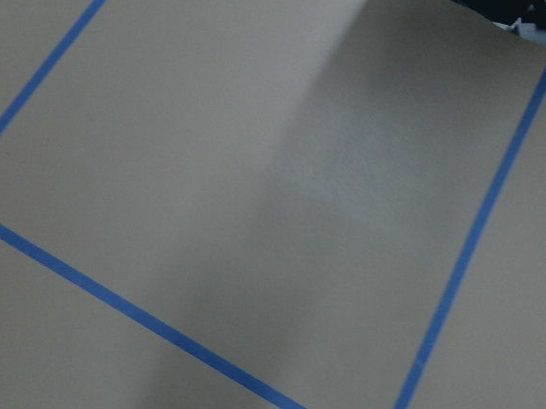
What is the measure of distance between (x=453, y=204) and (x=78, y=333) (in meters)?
0.333

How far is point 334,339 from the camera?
14.13 inches

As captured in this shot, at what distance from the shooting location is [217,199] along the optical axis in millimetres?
382

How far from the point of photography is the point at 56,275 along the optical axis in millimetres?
364

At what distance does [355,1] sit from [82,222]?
329 mm

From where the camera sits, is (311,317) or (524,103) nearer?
(311,317)

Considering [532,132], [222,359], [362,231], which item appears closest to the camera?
[222,359]

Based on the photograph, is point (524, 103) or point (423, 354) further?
point (524, 103)

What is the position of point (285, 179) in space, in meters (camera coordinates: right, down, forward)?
(0.011, -0.022, 0.388)

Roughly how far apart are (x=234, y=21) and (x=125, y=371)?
32.4 centimetres

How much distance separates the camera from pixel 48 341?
35.1 centimetres

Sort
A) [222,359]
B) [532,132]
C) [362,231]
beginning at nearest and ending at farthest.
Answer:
1. [222,359]
2. [362,231]
3. [532,132]

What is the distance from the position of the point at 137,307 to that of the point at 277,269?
0.384 ft

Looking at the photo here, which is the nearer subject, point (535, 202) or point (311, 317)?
point (311, 317)

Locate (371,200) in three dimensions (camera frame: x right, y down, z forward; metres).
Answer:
(0.087, -0.003, 0.387)

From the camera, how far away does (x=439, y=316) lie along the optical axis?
36.6cm

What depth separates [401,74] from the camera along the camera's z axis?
16.34 inches

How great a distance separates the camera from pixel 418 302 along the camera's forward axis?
36.8 centimetres

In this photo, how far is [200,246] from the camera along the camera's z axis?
0.372 meters

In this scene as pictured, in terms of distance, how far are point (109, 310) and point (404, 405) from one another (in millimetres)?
249

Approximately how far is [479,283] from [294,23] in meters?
0.293

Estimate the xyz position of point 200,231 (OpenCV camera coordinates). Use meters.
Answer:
(-0.061, 0.023, 0.375)

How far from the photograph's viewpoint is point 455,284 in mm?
372
